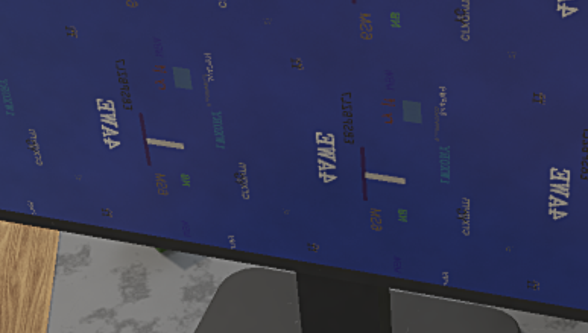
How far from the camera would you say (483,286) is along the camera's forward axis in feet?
3.026

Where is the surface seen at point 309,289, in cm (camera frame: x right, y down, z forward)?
(1.0, 8.0, 98.9)

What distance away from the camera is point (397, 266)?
0.936 meters

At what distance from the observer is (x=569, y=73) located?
80.4 centimetres

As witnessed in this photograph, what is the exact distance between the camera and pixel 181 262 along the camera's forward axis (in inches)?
44.55

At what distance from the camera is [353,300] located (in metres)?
0.982

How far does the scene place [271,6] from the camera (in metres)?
0.843

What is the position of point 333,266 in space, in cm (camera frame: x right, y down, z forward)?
(2.5, 6.3, 95.5)

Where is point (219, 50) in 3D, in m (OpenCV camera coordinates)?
(-0.042, -0.066, 0.876)

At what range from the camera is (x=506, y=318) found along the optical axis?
104.5 cm

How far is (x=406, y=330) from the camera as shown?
1044 mm

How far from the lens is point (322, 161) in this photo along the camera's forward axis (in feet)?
2.960
